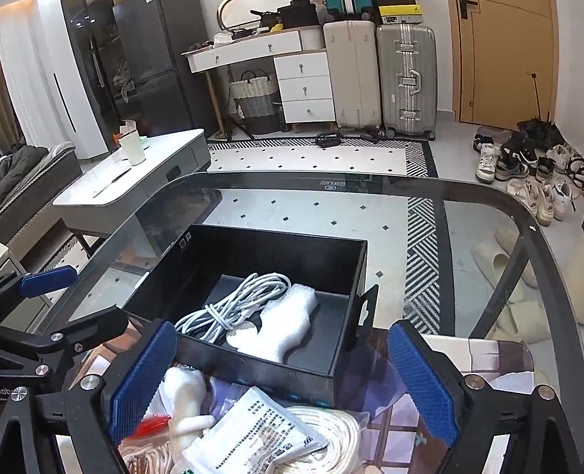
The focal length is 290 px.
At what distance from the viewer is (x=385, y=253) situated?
799 mm

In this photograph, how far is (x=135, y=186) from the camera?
841 mm

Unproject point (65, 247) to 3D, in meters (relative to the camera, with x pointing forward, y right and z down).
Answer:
(1.308, -1.341, 0.049)

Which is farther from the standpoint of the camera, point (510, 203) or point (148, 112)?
point (148, 112)

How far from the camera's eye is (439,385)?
67 millimetres

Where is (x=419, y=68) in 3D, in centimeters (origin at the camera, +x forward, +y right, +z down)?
(128.8, 71.6, -94.8)

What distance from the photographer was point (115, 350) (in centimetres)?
24.8

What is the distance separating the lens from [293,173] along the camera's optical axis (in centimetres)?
49.8

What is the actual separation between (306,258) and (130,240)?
35.8 centimetres

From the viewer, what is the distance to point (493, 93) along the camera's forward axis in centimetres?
152.9

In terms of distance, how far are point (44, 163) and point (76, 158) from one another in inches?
9.97

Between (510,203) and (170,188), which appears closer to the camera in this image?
(510,203)

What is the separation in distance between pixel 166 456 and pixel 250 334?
0.437 feet

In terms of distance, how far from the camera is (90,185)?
95.3 centimetres

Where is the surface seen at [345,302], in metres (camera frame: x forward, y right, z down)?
(0.263, 0.051, 0.062)

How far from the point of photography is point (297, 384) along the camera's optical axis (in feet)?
0.53

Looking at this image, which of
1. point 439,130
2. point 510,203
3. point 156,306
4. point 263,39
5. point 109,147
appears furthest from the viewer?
point 109,147

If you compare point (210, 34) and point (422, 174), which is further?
point (210, 34)

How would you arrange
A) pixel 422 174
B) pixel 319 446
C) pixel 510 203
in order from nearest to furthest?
pixel 319 446 < pixel 510 203 < pixel 422 174

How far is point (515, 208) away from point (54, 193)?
2045mm

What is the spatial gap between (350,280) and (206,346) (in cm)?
13.9

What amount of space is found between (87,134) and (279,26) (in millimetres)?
2386

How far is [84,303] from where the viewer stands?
34.9cm
